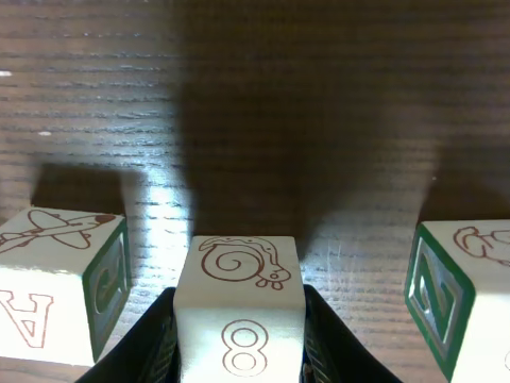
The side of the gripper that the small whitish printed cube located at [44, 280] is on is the left.
